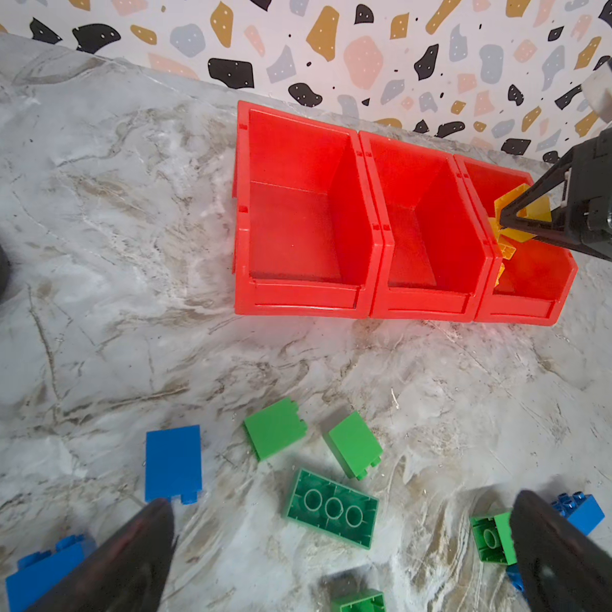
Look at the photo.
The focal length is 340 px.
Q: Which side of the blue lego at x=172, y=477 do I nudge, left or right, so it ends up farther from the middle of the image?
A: right
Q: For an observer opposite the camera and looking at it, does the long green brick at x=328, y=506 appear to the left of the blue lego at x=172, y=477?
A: yes
